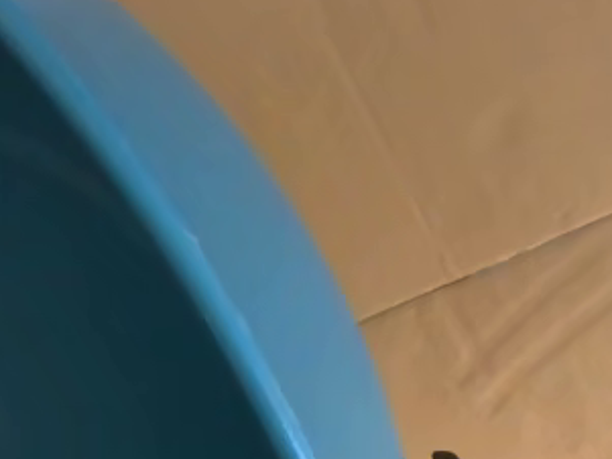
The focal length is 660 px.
Prompt: Which has the larger distance to the camera, pixel x=273, y=45 or pixel x=598, y=41?
Response: pixel x=273, y=45

Prompt: Roughly how far is pixel x=434, y=155 from pixel x=346, y=242 in the actual scene?
Response: 99 mm

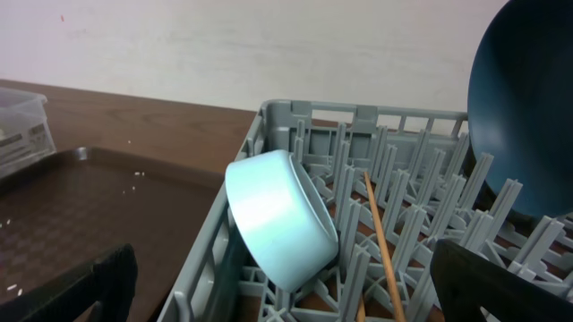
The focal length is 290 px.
Prompt: Which has the larger distance to the camera, pixel x=189, y=278 or pixel x=462, y=266?
Response: pixel x=189, y=278

Prompt: Roughly how far is pixel x=28, y=237 from pixel x=182, y=46 in the actual scene?
Response: 450 mm

